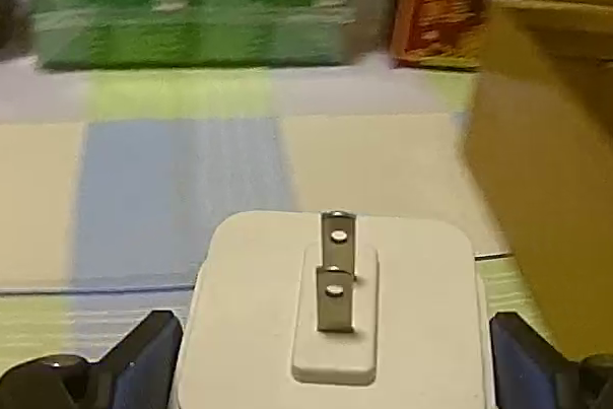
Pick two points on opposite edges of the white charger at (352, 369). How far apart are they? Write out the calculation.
Real span ≈ 5.4 cm
Edge pixels: (179, 354), (491, 382)
Span in the image = √((491 − 179)² + (382 − 354)²) = 313 px
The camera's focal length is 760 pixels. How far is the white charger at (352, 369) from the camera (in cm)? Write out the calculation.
Distance from the camera = focal length × real span / span in the image = 760 × 5.4 / 313 = 13.1 cm
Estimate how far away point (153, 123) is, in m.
0.549
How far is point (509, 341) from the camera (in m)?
0.127
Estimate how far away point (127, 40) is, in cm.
58.9
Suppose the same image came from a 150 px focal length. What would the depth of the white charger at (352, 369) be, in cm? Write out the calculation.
Distance from the camera = focal length × real span / span in the image = 150 × 5.4 / 313 = 2.6 cm
